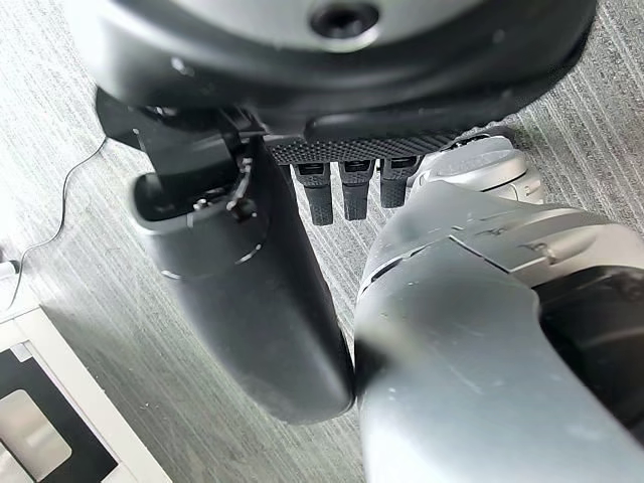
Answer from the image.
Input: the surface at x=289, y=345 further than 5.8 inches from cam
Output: Nope.
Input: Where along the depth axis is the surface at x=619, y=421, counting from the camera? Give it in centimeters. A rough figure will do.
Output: 6 centimeters.
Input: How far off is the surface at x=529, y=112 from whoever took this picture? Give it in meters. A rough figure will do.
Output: 0.48 meters.
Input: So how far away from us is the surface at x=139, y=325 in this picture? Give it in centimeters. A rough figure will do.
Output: 98 centimeters.
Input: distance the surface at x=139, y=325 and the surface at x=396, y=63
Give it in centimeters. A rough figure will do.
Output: 114 centimeters.
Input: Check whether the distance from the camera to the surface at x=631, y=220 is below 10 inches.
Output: Nope.
